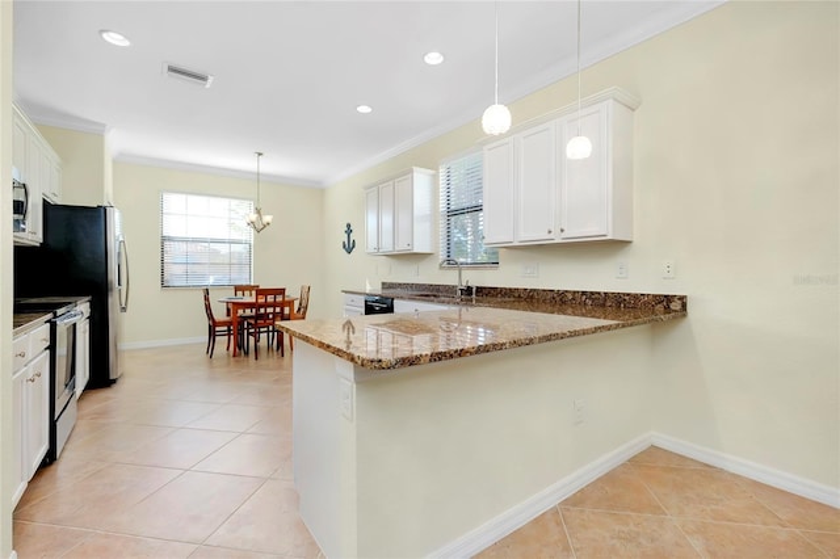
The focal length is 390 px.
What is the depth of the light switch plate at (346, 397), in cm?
132.2
